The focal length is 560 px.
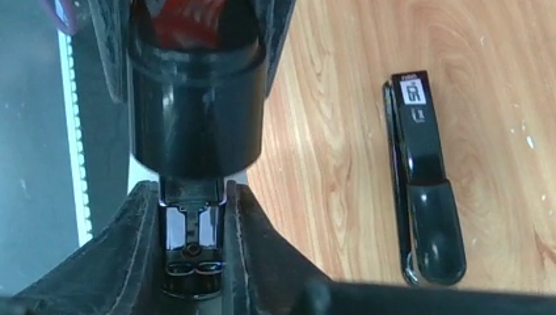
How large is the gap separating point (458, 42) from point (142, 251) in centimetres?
38.5

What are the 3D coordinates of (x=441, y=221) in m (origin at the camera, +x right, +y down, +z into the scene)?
(0.095, 0.037, 0.356)

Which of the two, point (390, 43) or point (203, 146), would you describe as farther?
point (390, 43)

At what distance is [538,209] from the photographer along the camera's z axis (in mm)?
413

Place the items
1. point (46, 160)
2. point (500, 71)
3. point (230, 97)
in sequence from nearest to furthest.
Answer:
point (230, 97) < point (500, 71) < point (46, 160)

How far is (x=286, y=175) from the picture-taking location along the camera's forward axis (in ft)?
1.429

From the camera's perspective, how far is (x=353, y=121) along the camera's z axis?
1.425 ft

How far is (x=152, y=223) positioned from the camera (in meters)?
0.107

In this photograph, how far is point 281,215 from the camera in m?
0.432

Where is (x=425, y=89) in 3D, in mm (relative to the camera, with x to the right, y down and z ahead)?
(97, -46, 394)

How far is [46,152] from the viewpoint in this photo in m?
0.457

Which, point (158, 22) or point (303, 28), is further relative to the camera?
point (303, 28)

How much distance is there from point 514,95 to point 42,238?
378 mm

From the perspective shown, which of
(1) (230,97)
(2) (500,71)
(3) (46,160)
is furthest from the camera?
(3) (46,160)

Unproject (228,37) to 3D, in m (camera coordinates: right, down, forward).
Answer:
(-0.009, -0.022, 0.103)

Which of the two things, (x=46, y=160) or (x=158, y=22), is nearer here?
(x=158, y=22)

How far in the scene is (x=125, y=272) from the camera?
83 millimetres

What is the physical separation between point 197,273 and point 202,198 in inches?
0.72

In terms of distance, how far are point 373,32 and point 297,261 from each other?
0.372m

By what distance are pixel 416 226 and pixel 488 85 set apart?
13.2 centimetres

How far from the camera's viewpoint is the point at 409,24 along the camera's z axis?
438 millimetres

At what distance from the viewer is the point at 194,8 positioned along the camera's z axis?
4.19 inches

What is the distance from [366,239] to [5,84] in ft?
1.090
